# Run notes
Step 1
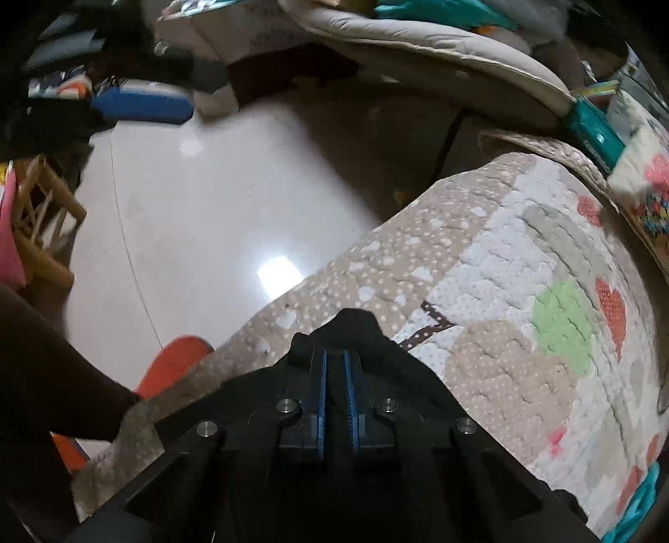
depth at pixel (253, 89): 698mm.
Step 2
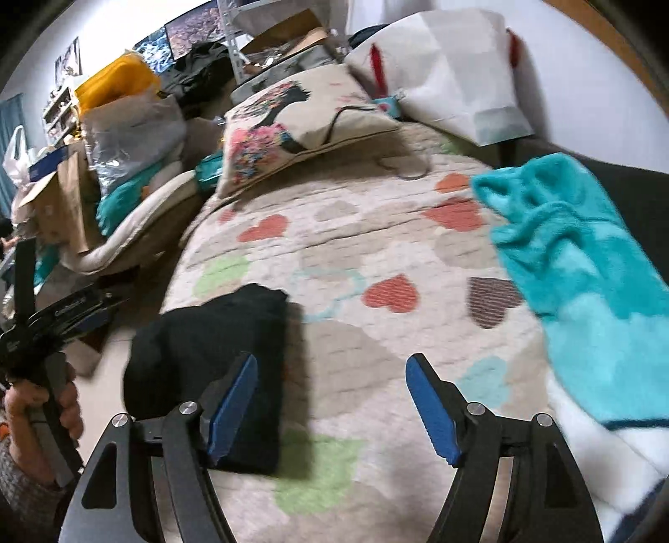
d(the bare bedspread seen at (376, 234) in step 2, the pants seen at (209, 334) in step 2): 259mm.
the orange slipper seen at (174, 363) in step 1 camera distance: 384mm.
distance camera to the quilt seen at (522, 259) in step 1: 162mm.
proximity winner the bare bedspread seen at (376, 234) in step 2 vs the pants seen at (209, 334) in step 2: The pants.
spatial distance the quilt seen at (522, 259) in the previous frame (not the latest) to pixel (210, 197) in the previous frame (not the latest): 666mm.
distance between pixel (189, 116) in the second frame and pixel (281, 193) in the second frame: 807mm.
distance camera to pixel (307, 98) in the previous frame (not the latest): 758mm.
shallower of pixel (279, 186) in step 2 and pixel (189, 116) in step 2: Pixel (279, 186) in step 2.
